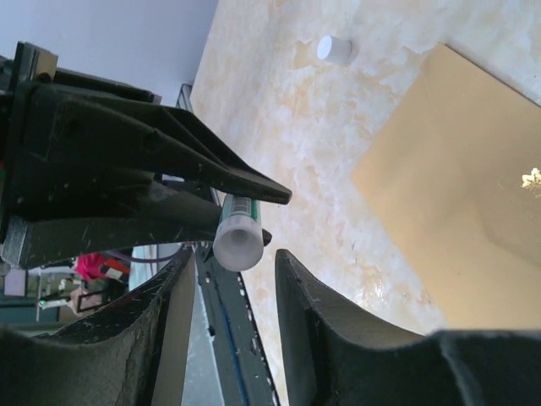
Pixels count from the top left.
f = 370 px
**Give me the direct distance from the small white cylinder at pixel 335,47 to the spot at 12,39.
A. 64 mm
B. 289 mm
C. 136 mm
D. 616 mm**
D. 616 mm

**The spot at 219,316 is how far from the camera?
A. 207 mm
B. 134 mm
C. 318 mm
D. 490 mm**
D. 490 mm

**Where along the depth axis is the small white cylinder at pixel 335,47, counting from the camera?
A. 86 mm
B. 160 mm
C. 301 mm
D. 46 mm**
C. 301 mm

**Tell me the distance from the viewpoint to the spot at 12,39.
A. 609 mm
B. 318 mm
C. 166 mm**
A. 609 mm

**Nearer to camera: the spot at 321,344, or the spot at 532,244?
A. the spot at 532,244
B. the spot at 321,344**
B. the spot at 321,344

**Let me check the distance from the spot at 532,244 to the spot at 321,344.
A. 306 mm
B. 163 mm**
B. 163 mm

**Hey, which is nearer the camera, the spot at 499,307 or the spot at 307,150?
A. the spot at 499,307
B. the spot at 307,150**
A. the spot at 499,307

**The spot at 499,307 from the spot at 307,150, distance?
A. 208 mm
B. 342 mm**
A. 208 mm

